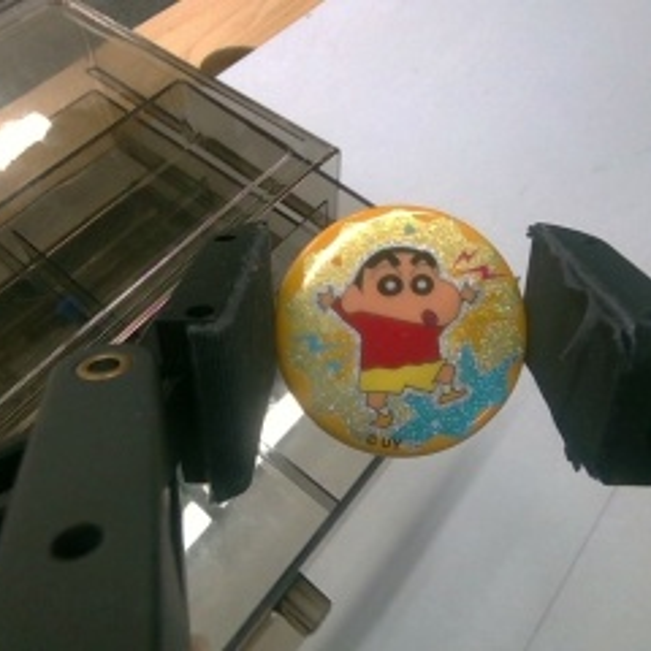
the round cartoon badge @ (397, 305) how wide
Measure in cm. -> 4 centimeters
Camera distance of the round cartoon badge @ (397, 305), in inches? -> 4 inches
